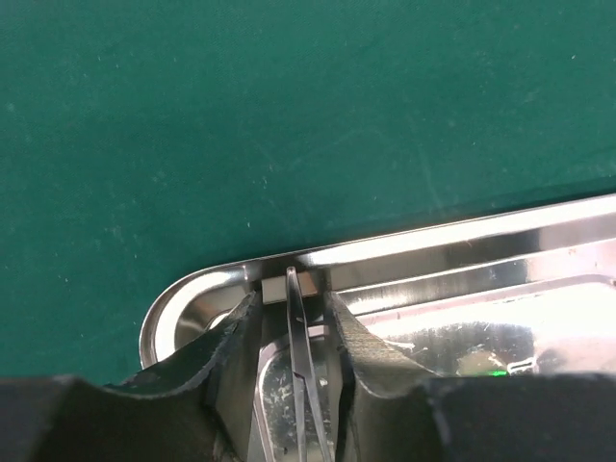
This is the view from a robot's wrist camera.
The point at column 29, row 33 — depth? about 12.8 cm
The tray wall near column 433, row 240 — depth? about 15.0 cm
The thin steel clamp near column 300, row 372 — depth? about 15.4 cm
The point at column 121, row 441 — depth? about 4.2 cm
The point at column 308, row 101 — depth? about 13.8 cm
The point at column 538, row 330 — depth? about 16.1 cm
